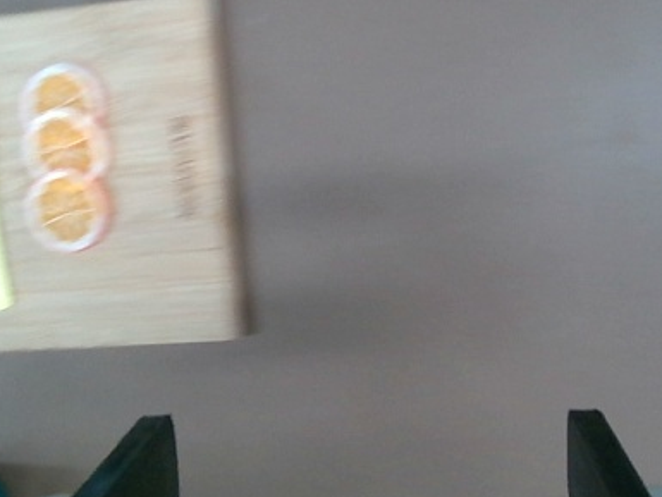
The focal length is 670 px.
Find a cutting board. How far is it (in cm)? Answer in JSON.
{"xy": [159, 281], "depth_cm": 45.7}
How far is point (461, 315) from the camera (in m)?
0.451
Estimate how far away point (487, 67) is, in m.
0.444
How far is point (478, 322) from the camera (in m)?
0.450
